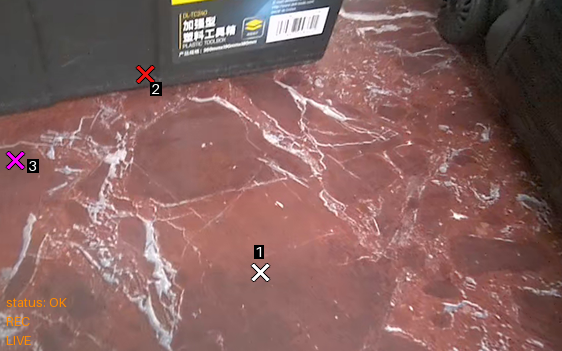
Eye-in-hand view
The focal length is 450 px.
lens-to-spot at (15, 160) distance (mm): 244
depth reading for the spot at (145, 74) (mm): 283
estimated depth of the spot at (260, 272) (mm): 236
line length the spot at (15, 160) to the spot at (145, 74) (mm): 98
